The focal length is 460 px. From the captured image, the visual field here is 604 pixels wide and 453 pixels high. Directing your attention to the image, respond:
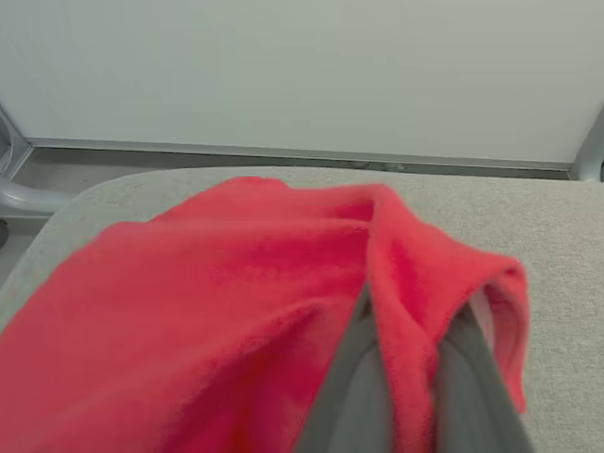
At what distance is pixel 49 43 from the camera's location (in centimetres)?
68.3

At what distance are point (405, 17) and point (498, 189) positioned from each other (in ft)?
1.041

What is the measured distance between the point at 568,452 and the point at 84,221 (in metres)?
0.371

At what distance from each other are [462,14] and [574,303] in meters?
0.425

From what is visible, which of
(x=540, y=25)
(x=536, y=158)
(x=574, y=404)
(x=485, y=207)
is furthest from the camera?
(x=536, y=158)

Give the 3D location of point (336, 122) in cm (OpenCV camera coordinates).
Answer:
(5.5, -16.4, 71.7)

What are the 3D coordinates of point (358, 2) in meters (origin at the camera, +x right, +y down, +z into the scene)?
(0.070, -0.283, 0.566)

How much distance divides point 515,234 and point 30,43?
0.690m

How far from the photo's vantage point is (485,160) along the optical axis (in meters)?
0.731

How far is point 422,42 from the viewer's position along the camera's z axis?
0.590m

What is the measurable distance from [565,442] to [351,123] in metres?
0.570

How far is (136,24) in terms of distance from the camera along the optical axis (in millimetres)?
640

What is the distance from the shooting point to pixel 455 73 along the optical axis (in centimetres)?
61.7

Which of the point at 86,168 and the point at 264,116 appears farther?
the point at 86,168

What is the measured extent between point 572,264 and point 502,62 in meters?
0.396

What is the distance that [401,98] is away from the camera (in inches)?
26.17

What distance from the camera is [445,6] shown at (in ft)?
1.796

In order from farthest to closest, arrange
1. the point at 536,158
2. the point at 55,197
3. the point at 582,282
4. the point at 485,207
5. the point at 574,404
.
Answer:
the point at 55,197 → the point at 536,158 → the point at 485,207 → the point at 582,282 → the point at 574,404

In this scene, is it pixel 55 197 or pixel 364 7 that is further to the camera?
pixel 55 197

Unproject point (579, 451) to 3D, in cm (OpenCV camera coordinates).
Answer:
(15.1, 12.6, 22.2)

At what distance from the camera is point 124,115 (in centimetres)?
76.6

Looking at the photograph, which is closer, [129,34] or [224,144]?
[129,34]

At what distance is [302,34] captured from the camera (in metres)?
0.613
